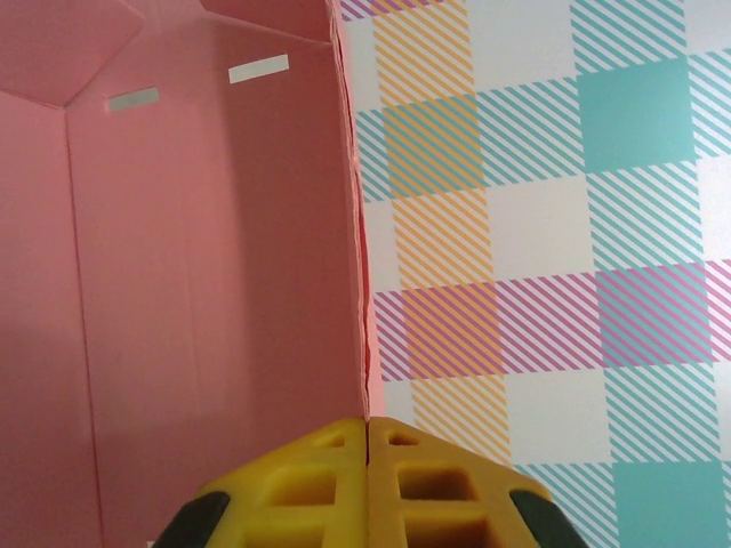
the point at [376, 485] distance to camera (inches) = 2.6
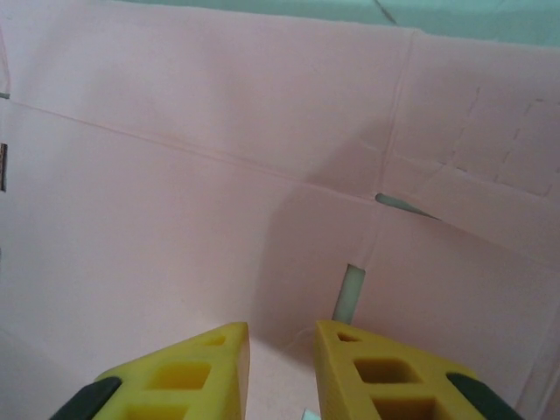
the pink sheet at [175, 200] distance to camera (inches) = 4.4
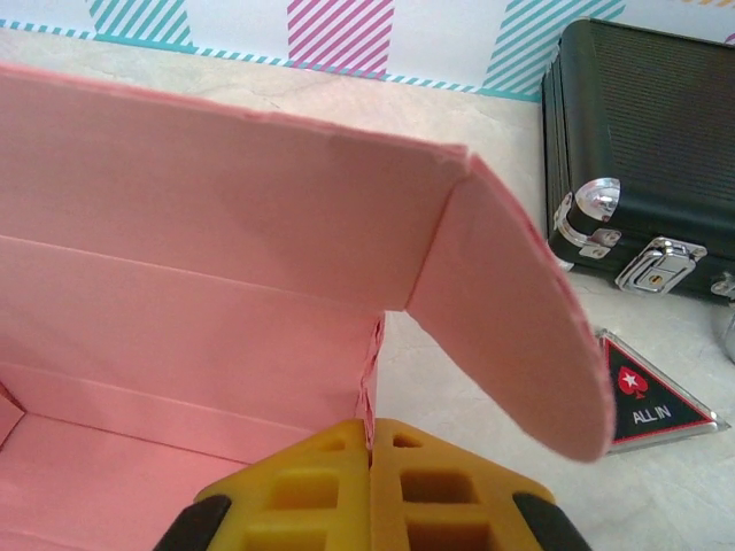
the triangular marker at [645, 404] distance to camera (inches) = 8.5
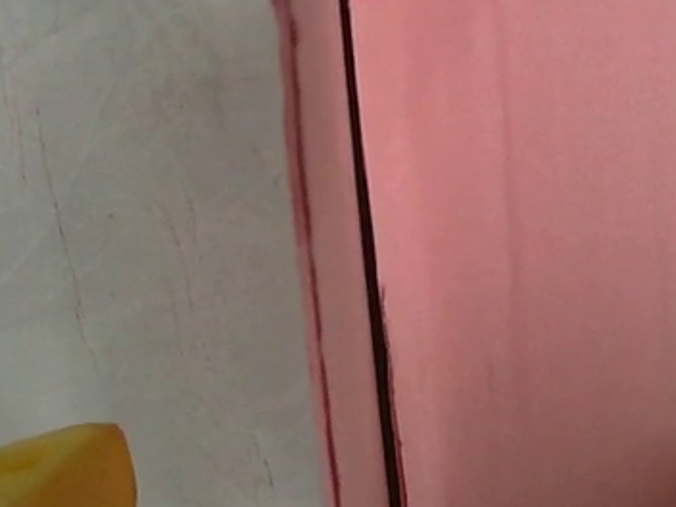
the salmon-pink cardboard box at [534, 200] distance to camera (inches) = 3.1
